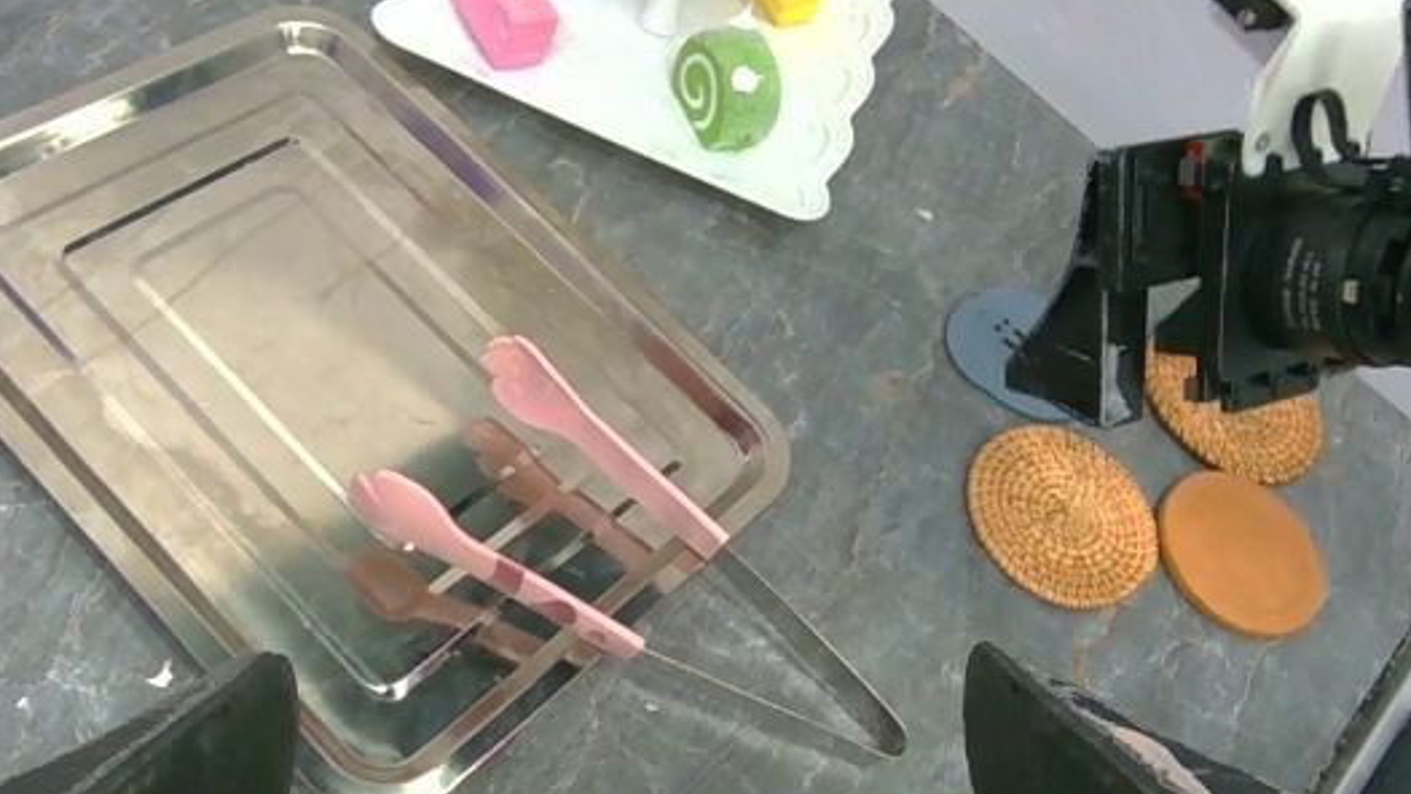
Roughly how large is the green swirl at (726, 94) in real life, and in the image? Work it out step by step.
Actual size ≈ 5.9 cm
Edges: (726, 28), (726, 151)
Size in pixels = 151 - 28 = 123 px
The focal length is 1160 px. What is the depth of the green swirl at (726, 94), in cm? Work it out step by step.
Distance from the camera = focal length × actual size / size in pixels = 1160 × 5.9 / 123 = 55.6 cm
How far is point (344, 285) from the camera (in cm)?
51.5
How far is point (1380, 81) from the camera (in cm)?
39.6
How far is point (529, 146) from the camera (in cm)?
58.3
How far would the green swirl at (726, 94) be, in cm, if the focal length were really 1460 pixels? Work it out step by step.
Distance from the camera = focal length × actual size / size in pixels = 1460 × 5.9 / 123 = 70.0 cm
